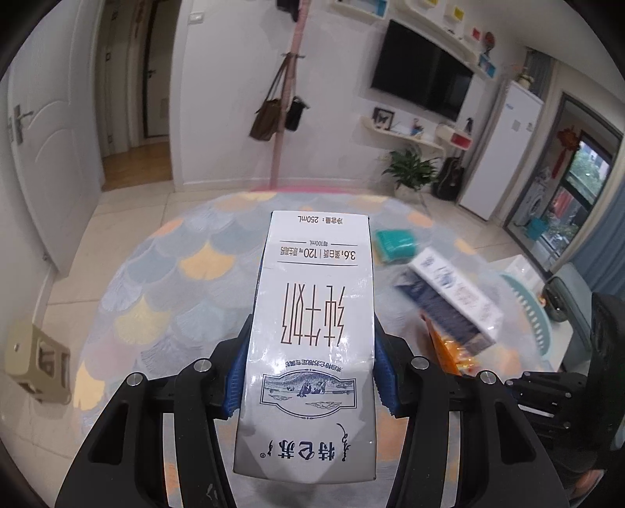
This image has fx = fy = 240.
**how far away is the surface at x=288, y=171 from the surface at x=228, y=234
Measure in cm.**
It's about 162.9 centimeters.

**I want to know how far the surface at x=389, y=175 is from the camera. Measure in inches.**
81.0 inches, roughly.

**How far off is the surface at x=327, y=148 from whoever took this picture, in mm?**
Around 1723 millimeters.

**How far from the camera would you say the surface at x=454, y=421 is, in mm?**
I'd say 161 millimeters.

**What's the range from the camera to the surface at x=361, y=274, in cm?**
Estimated at 11.0 centimeters.

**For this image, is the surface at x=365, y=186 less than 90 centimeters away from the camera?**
No.

